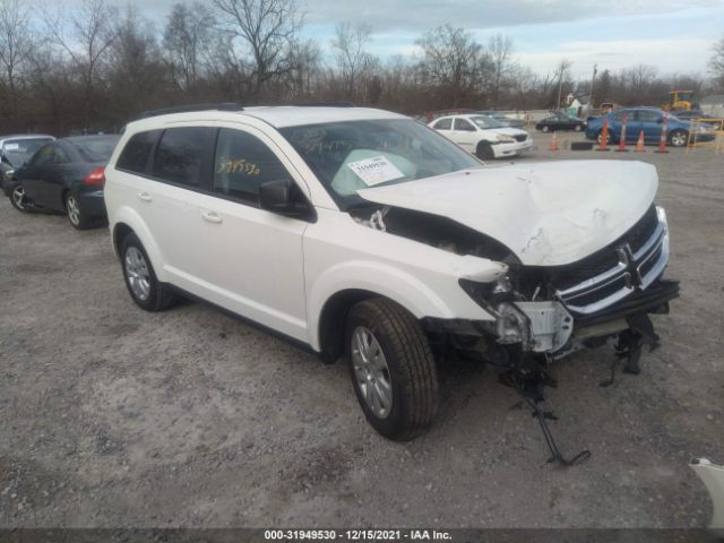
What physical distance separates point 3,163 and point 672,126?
2268 centimetres

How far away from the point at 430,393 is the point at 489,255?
0.77 meters

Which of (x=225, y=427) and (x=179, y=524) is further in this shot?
(x=225, y=427)

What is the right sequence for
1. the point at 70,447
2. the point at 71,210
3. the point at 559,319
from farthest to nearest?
the point at 71,210
the point at 70,447
the point at 559,319

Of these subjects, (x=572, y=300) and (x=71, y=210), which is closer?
(x=572, y=300)

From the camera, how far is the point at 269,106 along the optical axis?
453cm

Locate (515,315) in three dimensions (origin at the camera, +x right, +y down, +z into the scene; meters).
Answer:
(0.70, 0.20, 2.48)

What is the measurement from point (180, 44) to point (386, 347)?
57082mm

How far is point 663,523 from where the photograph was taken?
95.3 inches

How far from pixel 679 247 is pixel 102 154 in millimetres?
8853

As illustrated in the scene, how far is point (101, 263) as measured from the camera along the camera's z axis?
7105mm

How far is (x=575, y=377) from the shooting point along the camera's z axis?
3619 mm

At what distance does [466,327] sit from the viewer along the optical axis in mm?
2516

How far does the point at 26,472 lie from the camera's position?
2.97 metres

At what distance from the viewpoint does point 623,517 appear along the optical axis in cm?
246

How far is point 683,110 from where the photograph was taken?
42.5m

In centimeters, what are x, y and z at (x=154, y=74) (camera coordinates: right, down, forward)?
(-1467, -1395, 3819)

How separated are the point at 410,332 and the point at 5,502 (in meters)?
2.23

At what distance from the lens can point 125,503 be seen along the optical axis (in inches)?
107

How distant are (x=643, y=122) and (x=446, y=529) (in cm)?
2334

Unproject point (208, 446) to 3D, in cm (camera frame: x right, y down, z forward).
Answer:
(-89, 101, 313)

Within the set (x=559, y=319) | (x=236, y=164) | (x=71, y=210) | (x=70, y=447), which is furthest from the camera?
(x=71, y=210)
